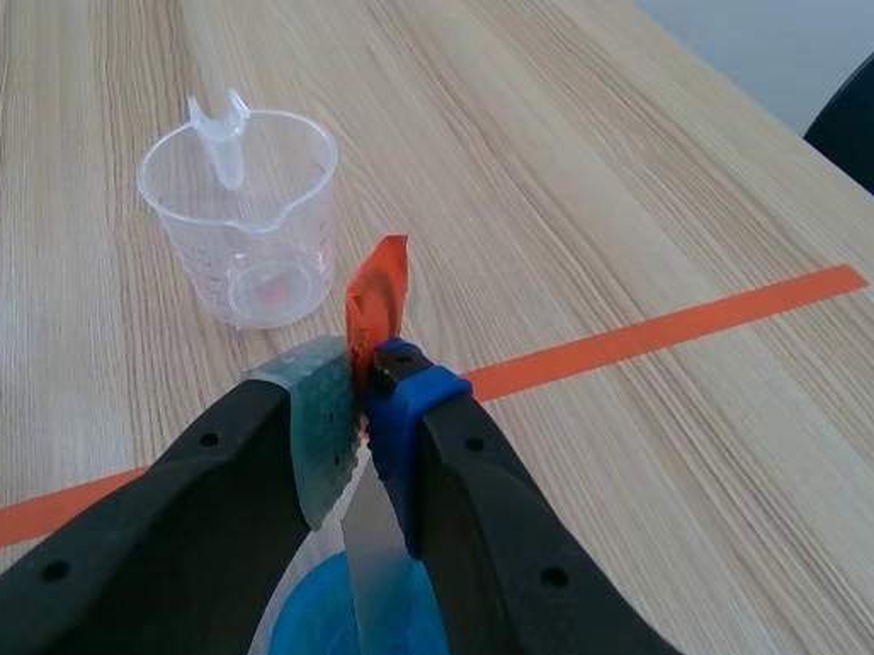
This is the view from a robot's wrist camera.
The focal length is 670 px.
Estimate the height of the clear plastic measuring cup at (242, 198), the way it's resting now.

90 millimetres

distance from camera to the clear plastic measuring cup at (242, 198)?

371 millimetres

